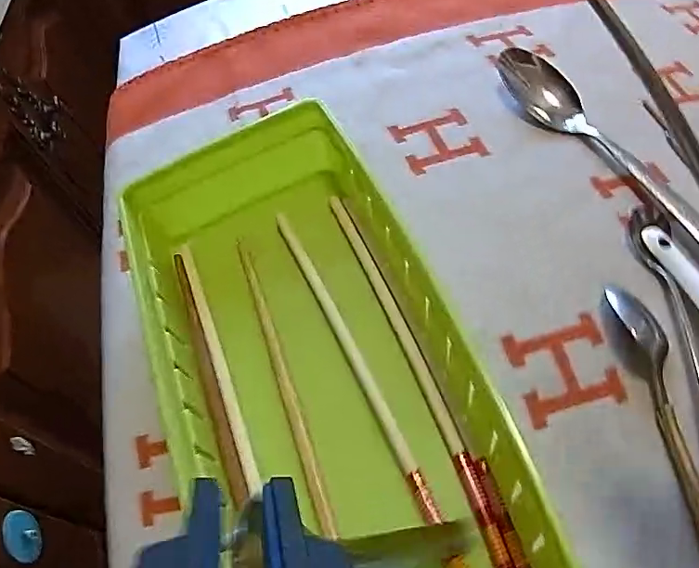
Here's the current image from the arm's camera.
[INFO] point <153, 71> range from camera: 426 mm.
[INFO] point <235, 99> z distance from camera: 379 mm.
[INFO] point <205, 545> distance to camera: 93 mm.
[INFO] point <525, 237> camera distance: 274 mm.
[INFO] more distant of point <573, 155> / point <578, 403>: Point <573, 155>.
